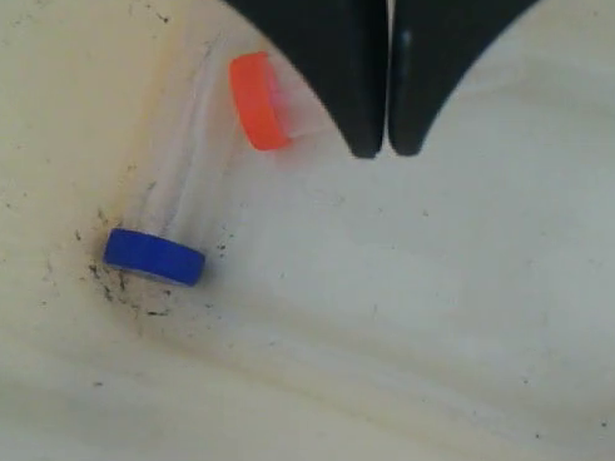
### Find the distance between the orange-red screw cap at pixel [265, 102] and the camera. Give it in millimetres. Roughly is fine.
243

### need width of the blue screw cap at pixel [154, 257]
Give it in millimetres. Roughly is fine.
15

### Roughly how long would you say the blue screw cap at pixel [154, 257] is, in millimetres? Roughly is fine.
37

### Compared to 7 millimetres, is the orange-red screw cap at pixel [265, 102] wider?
yes

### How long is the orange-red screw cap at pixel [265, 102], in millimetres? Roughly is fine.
39

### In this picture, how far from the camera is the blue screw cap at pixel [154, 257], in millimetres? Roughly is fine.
237

